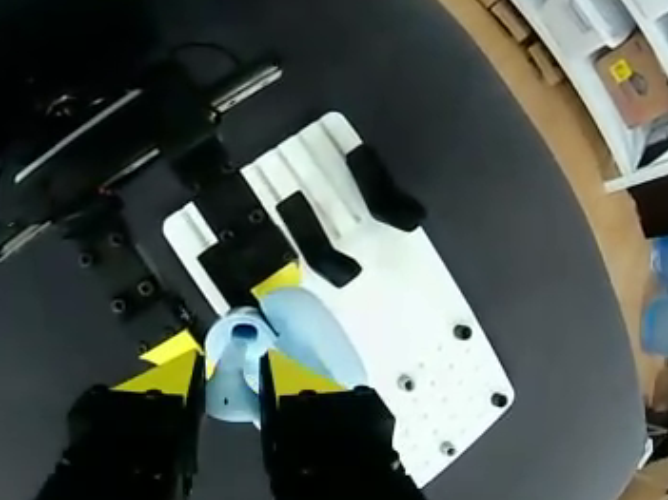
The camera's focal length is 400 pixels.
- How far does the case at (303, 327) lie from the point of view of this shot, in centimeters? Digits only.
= 12.6
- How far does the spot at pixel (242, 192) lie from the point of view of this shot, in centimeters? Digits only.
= 13.4
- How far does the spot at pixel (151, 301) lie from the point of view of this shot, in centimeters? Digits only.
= 12.7
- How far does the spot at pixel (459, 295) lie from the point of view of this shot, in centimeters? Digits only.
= 31.2
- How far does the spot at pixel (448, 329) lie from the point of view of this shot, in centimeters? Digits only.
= 30.8
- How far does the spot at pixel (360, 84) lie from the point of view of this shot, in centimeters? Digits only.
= 31.0
